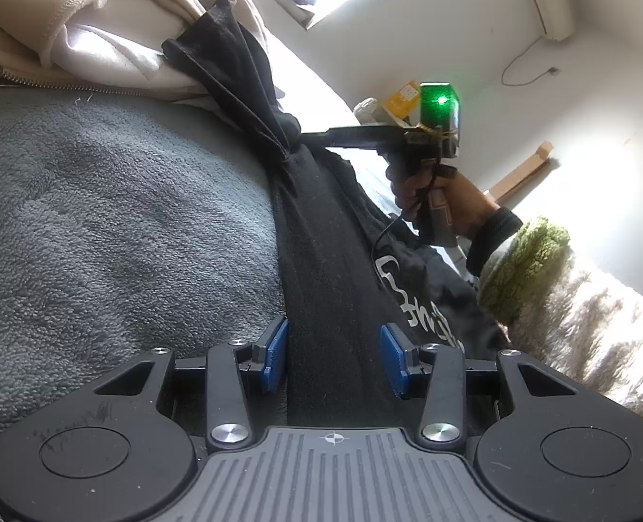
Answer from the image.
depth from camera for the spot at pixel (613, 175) Maybe 147.5 cm.
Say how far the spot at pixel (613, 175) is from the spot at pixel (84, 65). 224.9 cm or so.
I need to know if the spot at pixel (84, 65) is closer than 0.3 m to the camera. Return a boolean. True
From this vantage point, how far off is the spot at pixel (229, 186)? 20.1 cm or so.
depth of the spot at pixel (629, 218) Approximately 135.5 cm.
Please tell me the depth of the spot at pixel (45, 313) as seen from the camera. I'd say 7.6 cm.
